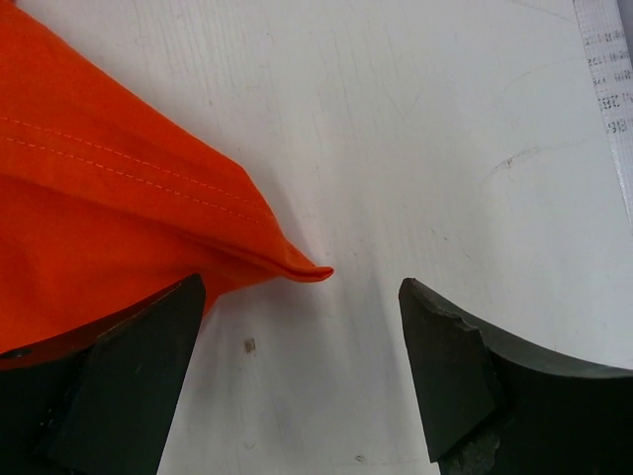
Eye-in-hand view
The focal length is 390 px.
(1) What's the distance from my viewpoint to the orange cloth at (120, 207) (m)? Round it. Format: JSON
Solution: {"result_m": 0.13}
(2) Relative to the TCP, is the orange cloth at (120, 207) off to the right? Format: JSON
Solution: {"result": false}
